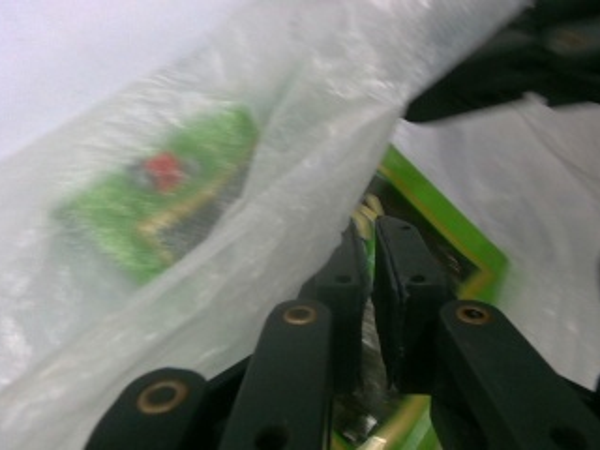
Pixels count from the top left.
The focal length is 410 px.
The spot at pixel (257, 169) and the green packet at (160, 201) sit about 37 mm from each other.
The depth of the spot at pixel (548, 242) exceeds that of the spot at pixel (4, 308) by 67 mm.
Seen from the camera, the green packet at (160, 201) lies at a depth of 147 mm.
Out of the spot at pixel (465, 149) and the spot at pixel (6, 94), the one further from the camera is the spot at pixel (465, 149).
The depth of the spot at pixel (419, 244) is 86 mm.
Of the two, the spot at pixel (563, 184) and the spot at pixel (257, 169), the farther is the spot at pixel (563, 184).
